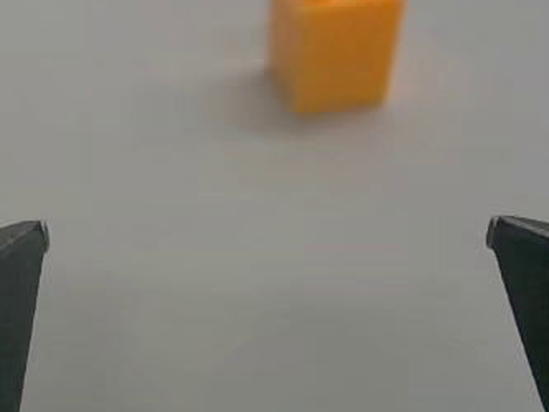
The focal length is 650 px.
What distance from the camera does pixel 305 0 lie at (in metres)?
0.173

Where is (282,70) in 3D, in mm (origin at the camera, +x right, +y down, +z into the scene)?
(2, -40, 192)

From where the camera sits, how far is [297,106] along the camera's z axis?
0.610 ft

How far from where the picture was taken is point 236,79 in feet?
0.656

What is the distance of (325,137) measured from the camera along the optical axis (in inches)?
7.10

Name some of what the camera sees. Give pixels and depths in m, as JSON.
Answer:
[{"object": "orange-yellow cube", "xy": [333, 25], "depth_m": 0.174}]

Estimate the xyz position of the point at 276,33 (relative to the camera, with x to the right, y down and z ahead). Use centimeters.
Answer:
(0.0, -5.1, 19.3)

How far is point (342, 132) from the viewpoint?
0.182 meters

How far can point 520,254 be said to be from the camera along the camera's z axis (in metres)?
0.097

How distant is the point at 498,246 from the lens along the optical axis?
10.3cm

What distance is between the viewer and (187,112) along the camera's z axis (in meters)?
0.187
